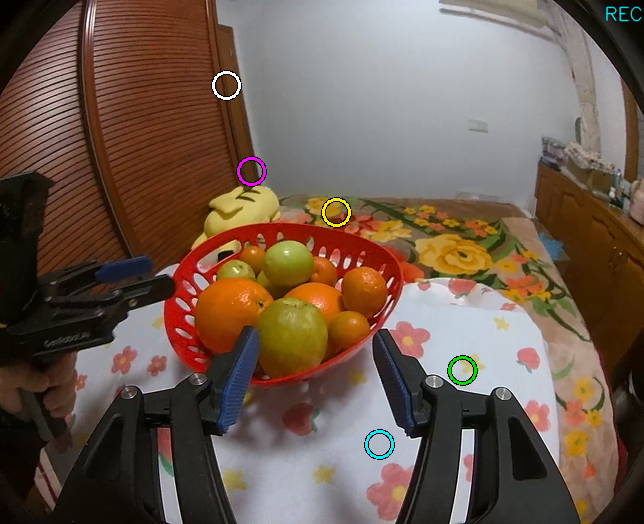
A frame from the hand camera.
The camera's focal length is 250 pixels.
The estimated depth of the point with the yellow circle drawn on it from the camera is 124.5 cm.
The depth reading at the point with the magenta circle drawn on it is 204.1 cm.
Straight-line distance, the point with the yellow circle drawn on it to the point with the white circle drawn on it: 90.0 cm.
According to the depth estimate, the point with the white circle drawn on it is 94.2 cm from the camera.
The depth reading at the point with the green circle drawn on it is 21.3 cm.
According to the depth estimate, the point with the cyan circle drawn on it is 17.2 cm from the camera.
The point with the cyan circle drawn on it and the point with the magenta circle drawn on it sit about 221.3 cm from each other.
